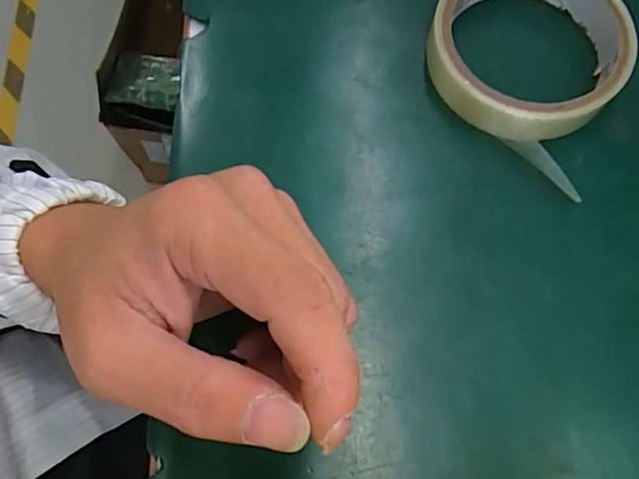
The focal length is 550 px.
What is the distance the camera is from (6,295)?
0.21 m

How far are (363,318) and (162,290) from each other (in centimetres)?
9.9

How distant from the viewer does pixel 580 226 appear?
0.25 metres

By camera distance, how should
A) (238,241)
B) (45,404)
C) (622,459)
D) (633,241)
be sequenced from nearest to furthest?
(238,241), (622,459), (633,241), (45,404)

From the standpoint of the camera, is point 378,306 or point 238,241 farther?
point 378,306

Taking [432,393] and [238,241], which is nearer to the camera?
[238,241]

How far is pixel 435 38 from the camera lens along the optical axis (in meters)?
0.26

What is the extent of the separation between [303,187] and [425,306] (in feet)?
0.26

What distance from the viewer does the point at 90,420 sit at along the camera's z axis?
0.35 m

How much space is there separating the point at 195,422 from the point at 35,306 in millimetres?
107

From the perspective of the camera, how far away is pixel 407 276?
0.24 m

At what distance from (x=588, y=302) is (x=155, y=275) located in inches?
7.08

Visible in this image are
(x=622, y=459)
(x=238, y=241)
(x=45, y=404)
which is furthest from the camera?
(x=45, y=404)

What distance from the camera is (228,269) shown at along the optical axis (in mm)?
145

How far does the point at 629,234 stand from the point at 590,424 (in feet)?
0.28

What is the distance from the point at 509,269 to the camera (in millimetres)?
237

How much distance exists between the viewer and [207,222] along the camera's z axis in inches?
5.93

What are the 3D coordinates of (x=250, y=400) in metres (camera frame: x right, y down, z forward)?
(-0.018, 0.043, 0.147)

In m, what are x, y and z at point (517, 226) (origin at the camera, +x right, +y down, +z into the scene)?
(0.089, -0.006, 0.246)

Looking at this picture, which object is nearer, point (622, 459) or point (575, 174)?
point (622, 459)

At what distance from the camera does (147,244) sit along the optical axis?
15.3cm

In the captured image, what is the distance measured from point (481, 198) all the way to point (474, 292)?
0.04m

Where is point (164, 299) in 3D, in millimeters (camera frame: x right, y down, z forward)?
(-45, 18, 162)
